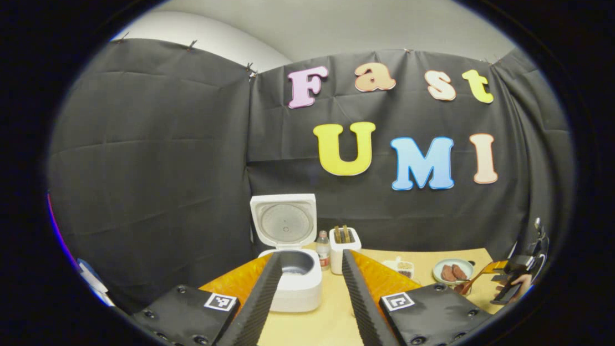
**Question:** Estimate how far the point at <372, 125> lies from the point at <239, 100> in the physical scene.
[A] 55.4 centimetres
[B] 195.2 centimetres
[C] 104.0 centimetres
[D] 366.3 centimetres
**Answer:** [C] 104.0 centimetres

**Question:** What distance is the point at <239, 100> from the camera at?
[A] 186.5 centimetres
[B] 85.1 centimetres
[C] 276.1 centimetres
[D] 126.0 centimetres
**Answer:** [D] 126.0 centimetres

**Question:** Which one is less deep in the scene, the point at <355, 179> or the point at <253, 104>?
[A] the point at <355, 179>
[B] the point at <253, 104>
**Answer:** [A] the point at <355, 179>

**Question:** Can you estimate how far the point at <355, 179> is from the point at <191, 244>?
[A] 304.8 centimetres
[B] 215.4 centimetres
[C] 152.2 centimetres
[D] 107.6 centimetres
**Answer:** [D] 107.6 centimetres

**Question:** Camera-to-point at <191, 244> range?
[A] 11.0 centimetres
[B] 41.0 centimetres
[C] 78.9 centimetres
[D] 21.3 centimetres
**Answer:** [C] 78.9 centimetres

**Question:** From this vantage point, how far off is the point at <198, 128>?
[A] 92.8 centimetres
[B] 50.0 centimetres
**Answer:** [A] 92.8 centimetres

